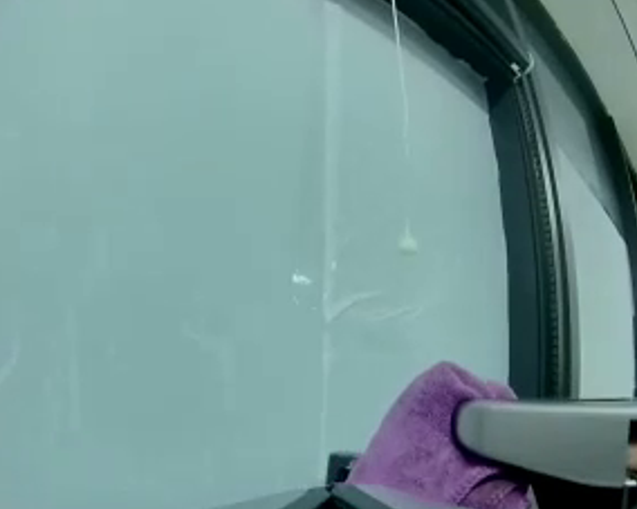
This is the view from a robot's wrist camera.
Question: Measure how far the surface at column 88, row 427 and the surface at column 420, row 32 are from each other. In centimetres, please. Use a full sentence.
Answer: The surface at column 88, row 427 and the surface at column 420, row 32 sit about 74.9cm from each other.

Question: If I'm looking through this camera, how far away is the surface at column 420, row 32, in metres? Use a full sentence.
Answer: The surface at column 420, row 32 has a depth from the camera of 0.577m.

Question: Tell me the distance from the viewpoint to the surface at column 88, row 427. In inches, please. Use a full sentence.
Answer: The surface at column 88, row 427 has a depth from the camera of 7.6in.

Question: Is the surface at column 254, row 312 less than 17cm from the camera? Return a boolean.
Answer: False

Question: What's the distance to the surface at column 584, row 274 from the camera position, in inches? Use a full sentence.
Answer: Along the camera's viewing axis, the surface at column 584, row 274 is 35.7in out.

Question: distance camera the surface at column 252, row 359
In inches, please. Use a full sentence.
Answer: The distance between the lens and the surface at column 252, row 359 is 10.8in.

